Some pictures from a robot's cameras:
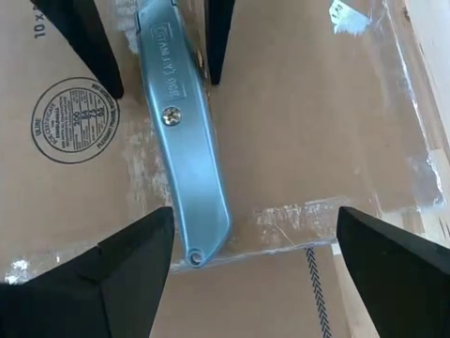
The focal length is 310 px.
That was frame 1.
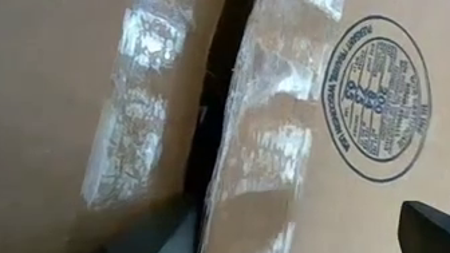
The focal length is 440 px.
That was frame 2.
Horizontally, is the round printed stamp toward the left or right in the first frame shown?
left
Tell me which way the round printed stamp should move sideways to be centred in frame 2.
left
